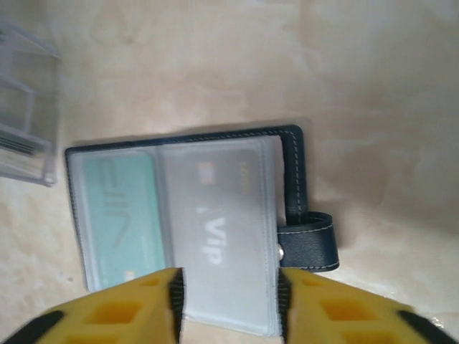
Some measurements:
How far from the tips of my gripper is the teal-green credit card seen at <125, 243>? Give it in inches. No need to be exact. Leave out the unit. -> 4
